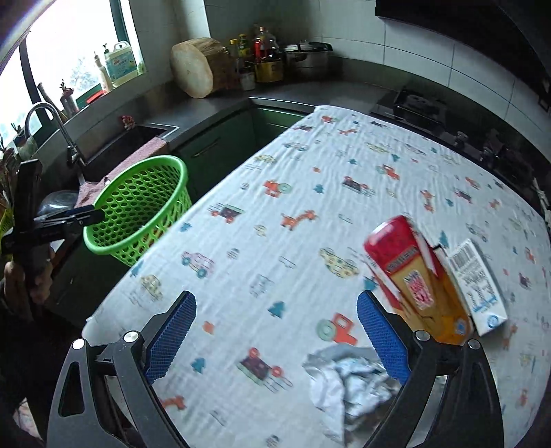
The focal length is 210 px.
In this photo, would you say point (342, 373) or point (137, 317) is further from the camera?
point (137, 317)

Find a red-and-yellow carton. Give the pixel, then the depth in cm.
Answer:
(413, 276), 15.5 cm

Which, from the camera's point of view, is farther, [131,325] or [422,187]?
[422,187]

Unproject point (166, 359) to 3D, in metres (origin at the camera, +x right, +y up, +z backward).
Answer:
(-0.046, -0.052, -0.069)

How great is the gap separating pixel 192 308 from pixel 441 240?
1.038ft

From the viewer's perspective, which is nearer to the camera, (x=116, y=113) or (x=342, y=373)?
(x=342, y=373)

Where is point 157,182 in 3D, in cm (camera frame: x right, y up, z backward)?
(-29.9, 13.4, -47.2)

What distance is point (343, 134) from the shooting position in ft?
1.372

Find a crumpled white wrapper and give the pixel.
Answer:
[351,383]

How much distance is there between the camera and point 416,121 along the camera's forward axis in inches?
20.58

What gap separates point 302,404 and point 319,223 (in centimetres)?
22.0

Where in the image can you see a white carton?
(479, 286)

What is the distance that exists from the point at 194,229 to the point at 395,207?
11.91 inches

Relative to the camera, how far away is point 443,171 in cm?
32.6

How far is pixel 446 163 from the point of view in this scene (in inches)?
13.49

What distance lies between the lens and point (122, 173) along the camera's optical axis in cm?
41.5

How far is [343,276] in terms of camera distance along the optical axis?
0.757ft

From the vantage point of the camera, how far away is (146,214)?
1.676 ft

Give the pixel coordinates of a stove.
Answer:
[417, 107]

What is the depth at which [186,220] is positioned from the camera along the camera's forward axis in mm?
308

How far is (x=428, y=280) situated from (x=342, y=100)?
0.691m

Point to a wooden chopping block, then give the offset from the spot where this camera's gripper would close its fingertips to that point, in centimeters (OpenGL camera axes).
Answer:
(196, 65), offset (-31.8, 72.0, -48.4)
